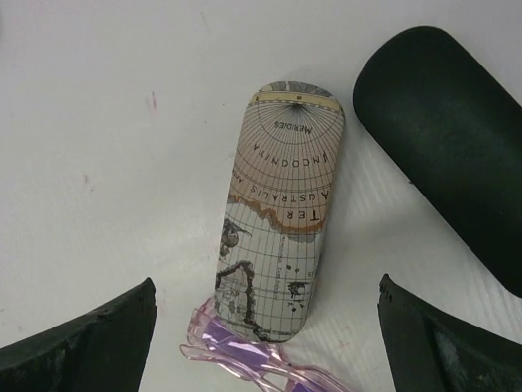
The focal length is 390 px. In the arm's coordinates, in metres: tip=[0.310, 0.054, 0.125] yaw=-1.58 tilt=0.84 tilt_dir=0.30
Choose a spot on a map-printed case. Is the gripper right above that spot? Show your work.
Map-printed case: at (291, 131)
Going straight down, the gripper lands at: (316, 262)
Gap right in the picture ≈ -0.011 m
Gap up in the picture ≈ 0.074 m
Picture right, in the arm's axes = (cos(yaw), sin(yaw)) = (cos(-1.58), sin(-1.58)) = (-0.009, -1.000)
Picture up, in the arm's axes = (-sin(yaw), cos(yaw)) = (1.000, -0.009)
Move = gap right · picture right + gap up · picture up = -0.011 · (-0.009, -1.000) + 0.074 · (1.000, -0.009) = (0.074, 0.010) m
Target = tip + move = (0.310, 0.054) + (0.074, 0.010) = (0.384, 0.064) m
Length of the move = √(0.074² + 0.010²) = 0.075 m
Lined up (within 0.02 m)? 0.075 ≥ 0.02, so no
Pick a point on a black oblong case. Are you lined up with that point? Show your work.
Black oblong case: at (507, 189)
Going straight down, the gripper lands at: (316, 262)
Gap right in the picture ≈ 0.097 m
Gap up in the picture ≈ 0.040 m
Picture right, in the arm's axes = (cos(yaw), sin(yaw)) = (cos(-1.58), sin(-1.58)) = (-0.009, -1.000)
Picture up, in the arm's axes = (-sin(yaw), cos(yaw)) = (1.000, -0.009)
Move = gap right · picture right + gap up · picture up = 0.097 · (-0.009, -1.000) + 0.040 · (1.000, -0.009) = (0.039, -0.097) m
Target = tip + move = (0.310, 0.054) + (0.039, -0.097) = (0.349, -0.043) m
Length of the move = √(0.039² + (-0.097)²) = 0.105 m
Lined up (within 0.02 m)? 0.105 ≥ 0.02, so no
